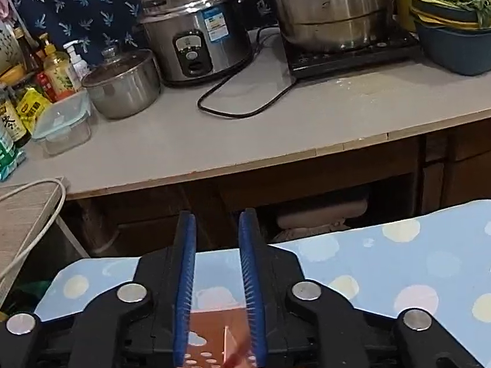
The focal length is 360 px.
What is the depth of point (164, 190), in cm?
76.1
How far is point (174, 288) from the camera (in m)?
0.08
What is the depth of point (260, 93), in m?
0.73
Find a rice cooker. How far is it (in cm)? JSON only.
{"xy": [189, 14], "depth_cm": 75.4}
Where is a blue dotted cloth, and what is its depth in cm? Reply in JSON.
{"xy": [474, 264], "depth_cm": 30.5}
